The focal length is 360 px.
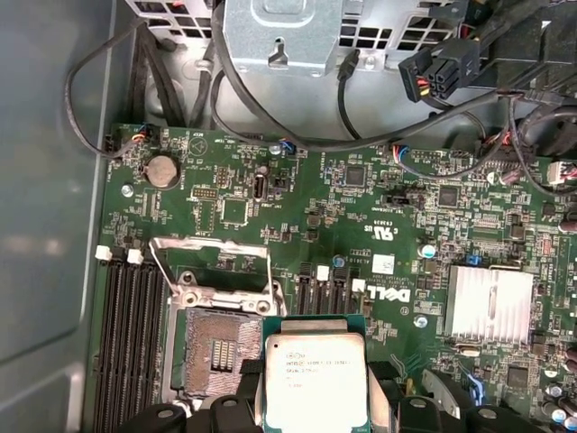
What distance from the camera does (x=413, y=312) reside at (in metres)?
0.22

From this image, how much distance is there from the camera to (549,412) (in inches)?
8.33

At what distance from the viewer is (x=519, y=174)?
0.21 m

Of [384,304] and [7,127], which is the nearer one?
[7,127]

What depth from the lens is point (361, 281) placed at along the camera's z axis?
0.660 ft

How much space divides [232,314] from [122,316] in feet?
0.24

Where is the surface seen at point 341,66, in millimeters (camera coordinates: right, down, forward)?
(35, -102, 233)

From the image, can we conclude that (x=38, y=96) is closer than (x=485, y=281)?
Yes

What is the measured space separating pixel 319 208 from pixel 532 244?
0.13 meters

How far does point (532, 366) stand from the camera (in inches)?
8.44

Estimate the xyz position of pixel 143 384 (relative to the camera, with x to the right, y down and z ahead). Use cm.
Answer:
(-9.5, 10.7, 23.1)

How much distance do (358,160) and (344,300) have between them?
0.287ft

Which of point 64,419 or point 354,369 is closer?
point 354,369

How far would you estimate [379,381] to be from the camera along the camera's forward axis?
0.424 ft

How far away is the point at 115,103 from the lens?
0.24m

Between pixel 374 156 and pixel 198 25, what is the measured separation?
0.14 meters

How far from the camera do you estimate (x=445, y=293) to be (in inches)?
8.60

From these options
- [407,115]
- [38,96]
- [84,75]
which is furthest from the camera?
[407,115]

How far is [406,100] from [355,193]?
73mm

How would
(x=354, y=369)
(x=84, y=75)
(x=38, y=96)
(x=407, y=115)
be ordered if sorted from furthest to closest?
(x=407, y=115) → (x=84, y=75) → (x=38, y=96) → (x=354, y=369)

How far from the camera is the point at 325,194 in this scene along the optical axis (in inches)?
8.84

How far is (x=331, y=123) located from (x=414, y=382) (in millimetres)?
173

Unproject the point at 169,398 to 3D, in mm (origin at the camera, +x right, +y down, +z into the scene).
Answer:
(-77, 114, 229)
